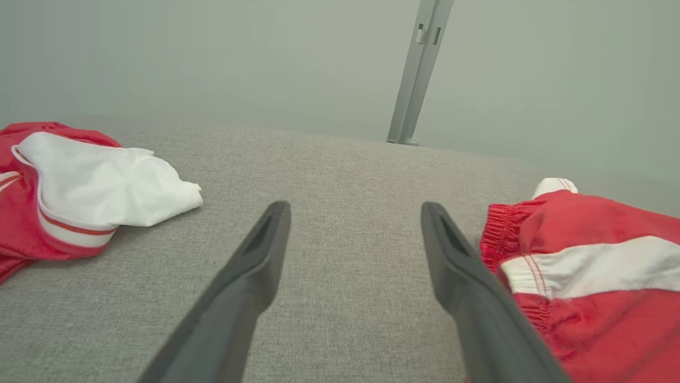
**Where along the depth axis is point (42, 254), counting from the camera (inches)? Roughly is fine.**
Somewhere near 8 in.

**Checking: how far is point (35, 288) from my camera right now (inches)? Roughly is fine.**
8 in.

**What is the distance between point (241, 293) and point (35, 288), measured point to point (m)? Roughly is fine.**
0.21 m or so.

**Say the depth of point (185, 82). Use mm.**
Depth: 701 mm.

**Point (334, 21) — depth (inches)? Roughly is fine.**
Maybe 26 in.

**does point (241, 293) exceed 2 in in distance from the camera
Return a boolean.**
true

